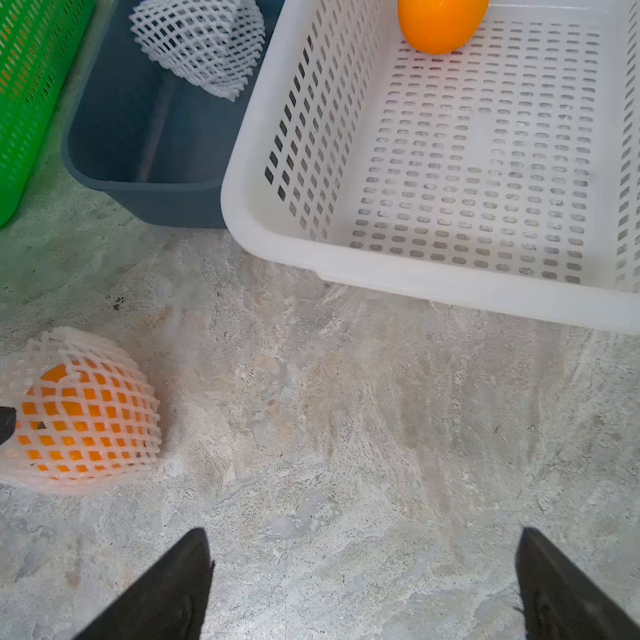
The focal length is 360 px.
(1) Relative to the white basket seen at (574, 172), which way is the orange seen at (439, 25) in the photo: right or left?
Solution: Left.
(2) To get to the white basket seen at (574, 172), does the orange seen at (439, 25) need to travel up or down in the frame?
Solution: Down.
